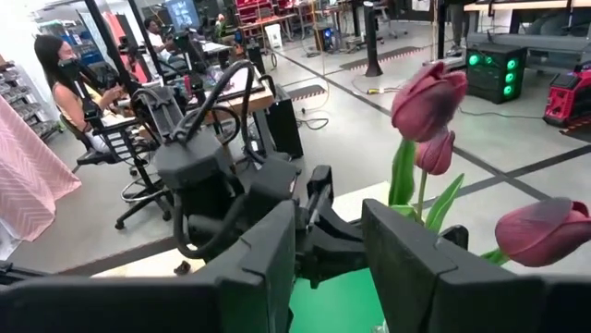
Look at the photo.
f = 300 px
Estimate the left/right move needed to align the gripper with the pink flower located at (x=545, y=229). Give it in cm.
Looks like 12.8 cm to the right.
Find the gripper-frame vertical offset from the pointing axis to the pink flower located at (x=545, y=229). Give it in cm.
Move 3.5 cm down.
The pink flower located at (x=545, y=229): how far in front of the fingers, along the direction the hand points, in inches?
Looks like 1.8 in.
